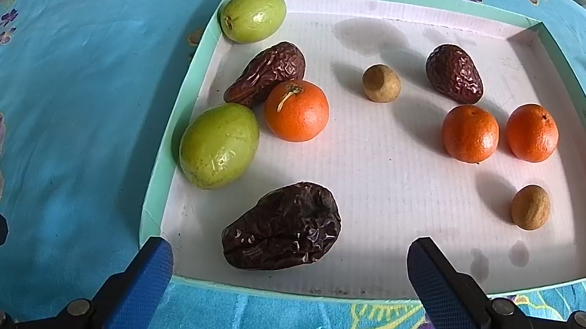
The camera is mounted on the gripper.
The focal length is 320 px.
the dark wrinkled date at (293, 224) span across = 1.4 inches
the small olive-brown round fruit at (532, 205) ↔ the dark wrinkled date at (293, 224) distance = 5.3 inches
the dark wrinkled date at (293, 224) size along longest axis = 2.2 inches
